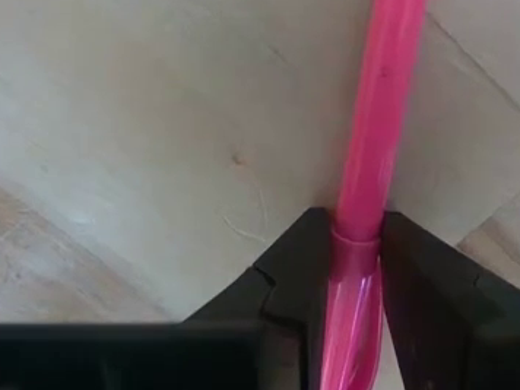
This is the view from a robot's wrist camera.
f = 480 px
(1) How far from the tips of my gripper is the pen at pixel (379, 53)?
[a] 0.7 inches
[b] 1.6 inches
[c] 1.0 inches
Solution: [b]
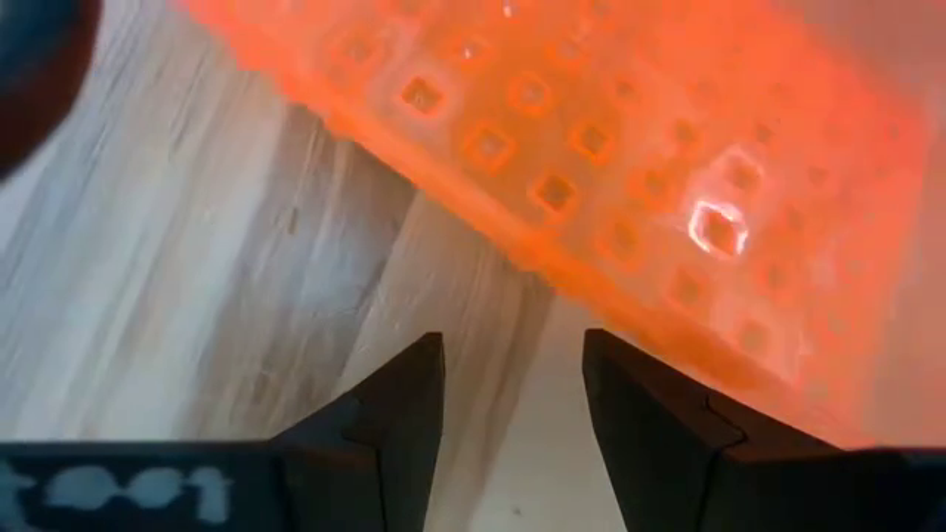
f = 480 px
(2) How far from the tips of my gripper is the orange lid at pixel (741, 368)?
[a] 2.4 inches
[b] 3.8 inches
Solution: [a]
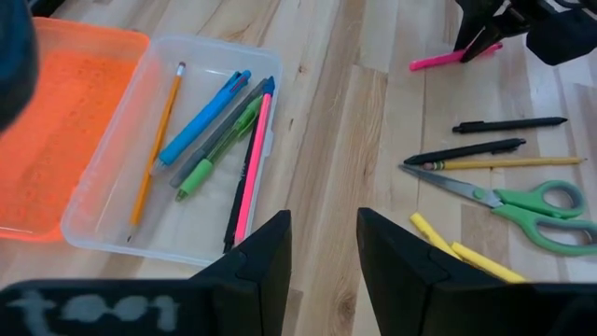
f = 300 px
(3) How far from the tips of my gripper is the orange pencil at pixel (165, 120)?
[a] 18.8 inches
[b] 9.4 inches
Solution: [b]
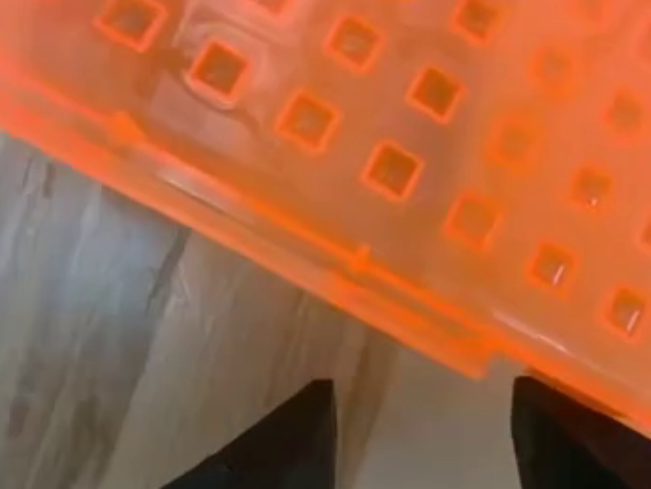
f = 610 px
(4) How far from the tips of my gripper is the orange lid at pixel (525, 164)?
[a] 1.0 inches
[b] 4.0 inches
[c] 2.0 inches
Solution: [c]
